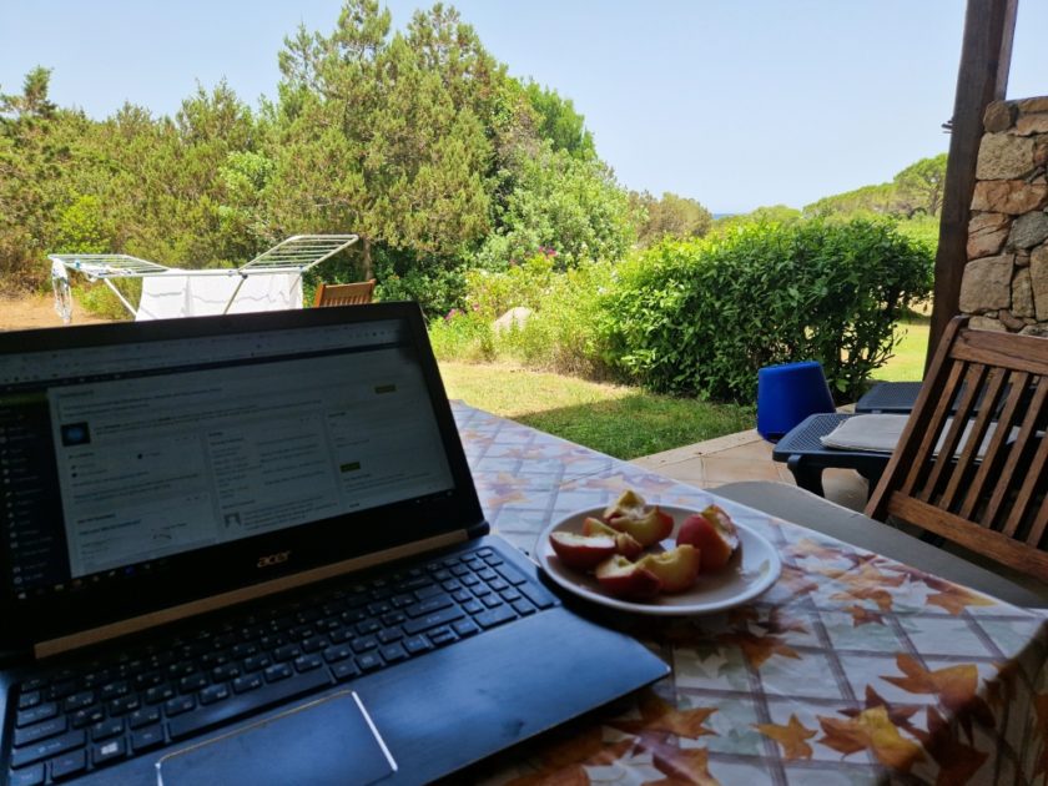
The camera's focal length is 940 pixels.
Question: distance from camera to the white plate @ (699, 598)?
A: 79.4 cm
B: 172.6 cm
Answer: A

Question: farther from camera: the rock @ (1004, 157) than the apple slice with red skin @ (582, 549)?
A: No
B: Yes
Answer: B

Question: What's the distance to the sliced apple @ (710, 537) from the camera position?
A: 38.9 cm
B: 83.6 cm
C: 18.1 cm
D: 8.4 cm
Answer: B

